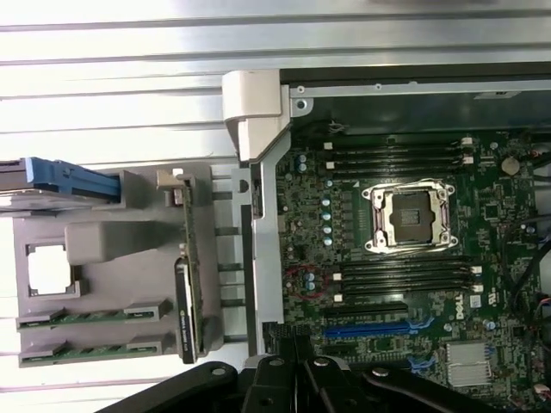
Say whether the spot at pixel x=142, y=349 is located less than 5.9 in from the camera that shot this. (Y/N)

N

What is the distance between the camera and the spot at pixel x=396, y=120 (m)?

Maybe 0.323 m.

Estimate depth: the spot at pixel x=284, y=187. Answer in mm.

Close to 362 mm.

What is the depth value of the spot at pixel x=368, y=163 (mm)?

Roughly 363 mm.

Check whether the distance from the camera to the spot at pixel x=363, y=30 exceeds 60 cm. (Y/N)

N

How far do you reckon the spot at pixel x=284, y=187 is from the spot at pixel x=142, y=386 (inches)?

About 10.6 in apart.

